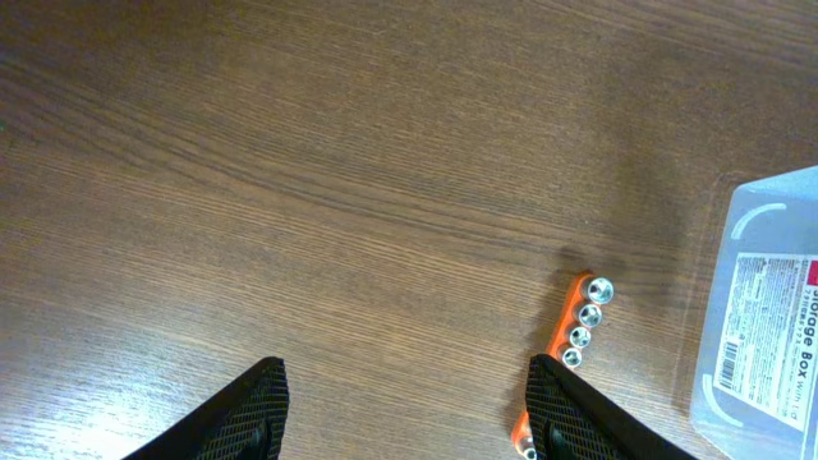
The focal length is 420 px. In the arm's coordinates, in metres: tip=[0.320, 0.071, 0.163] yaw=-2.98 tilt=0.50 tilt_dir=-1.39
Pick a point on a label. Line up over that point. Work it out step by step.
Label: pixel (767, 321)
Spot straight below the gripper: (411, 294)
Error right in the picture ~ 0.173 m
Error up in the picture ~ -0.004 m
Picture right, in the arm's axes = (cos(yaw), sin(yaw)) = (cos(-2.98), sin(-2.98)) = (-0.987, -0.161)
Picture up, in the arm's axes = (-sin(yaw), cos(yaw)) = (0.161, -0.987)
Move = error right * picture right + error up * picture up = 0.173 * (-0.987, -0.161) + (-0.004) * (0.161, -0.987) = (-0.171, -0.024) m
Goal = tip + move = (0.320, 0.071) + (-0.171, -0.024) = (0.149, 0.047) m
Distance to move = sqrt((-0.171)**2 + (-0.024)**2) = 0.173 m
Lined up before moving (within 0.02 m)? 0.173 >= 0.02, so no
